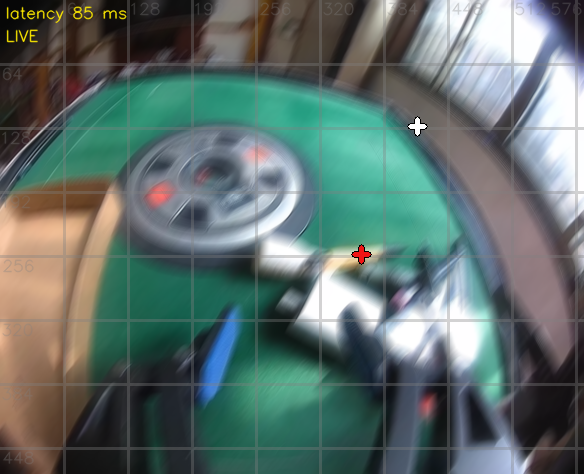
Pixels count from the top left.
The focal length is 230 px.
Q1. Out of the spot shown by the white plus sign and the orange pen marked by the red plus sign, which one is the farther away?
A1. The spot shown by the white plus sign.

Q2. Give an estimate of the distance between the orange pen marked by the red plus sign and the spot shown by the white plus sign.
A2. 58.4 in.

